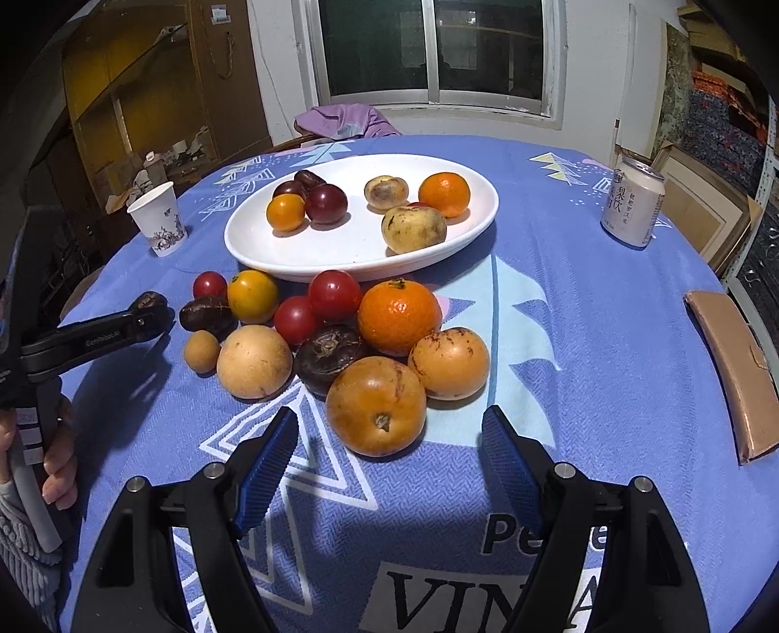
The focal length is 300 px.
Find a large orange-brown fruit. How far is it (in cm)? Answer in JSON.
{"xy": [377, 403], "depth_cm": 11.6}
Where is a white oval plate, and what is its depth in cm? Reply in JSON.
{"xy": [353, 245], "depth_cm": 24.1}
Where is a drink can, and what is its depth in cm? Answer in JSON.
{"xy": [621, 220], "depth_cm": 23.1}
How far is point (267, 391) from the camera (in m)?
0.15
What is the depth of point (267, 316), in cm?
19.0
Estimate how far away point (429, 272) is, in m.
0.22
